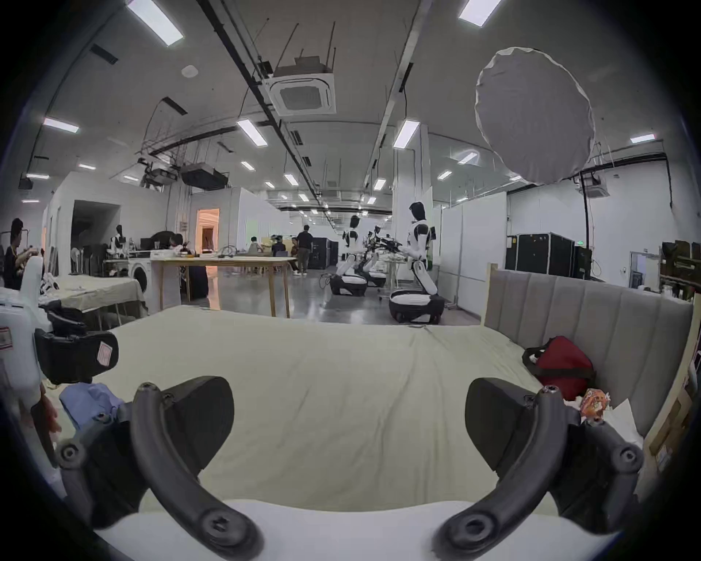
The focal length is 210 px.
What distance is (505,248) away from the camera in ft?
6.968

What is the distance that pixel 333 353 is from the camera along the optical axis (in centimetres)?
74.9

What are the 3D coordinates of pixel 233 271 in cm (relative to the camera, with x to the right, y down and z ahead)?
(-403.8, -30.9, 642.8)

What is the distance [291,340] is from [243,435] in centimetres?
52.6

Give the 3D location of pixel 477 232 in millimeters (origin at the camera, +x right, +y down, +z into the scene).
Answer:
(1879, -720, 2643)

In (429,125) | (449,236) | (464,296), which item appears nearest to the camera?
(464,296)

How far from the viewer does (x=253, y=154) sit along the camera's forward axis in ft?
21.716

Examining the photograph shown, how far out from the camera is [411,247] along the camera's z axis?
2.471m

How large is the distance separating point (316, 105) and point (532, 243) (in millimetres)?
4564

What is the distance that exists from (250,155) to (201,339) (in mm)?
8615

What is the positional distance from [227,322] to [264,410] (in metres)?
0.715

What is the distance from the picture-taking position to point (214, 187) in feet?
18.968

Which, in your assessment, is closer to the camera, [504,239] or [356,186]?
[504,239]

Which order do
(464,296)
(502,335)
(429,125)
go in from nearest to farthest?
1. (502,335)
2. (464,296)
3. (429,125)

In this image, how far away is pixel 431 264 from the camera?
8.488ft

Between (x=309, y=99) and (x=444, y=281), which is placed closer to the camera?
(x=309, y=99)

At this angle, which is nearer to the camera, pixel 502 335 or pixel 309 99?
pixel 502 335

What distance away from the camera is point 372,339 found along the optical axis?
0.902m

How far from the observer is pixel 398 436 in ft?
1.153

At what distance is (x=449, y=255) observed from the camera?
3442mm

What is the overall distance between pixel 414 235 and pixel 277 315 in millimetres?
2049

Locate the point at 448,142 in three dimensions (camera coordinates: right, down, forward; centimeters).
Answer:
(337.6, -475.7, 556.5)

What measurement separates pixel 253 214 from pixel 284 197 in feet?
4.985
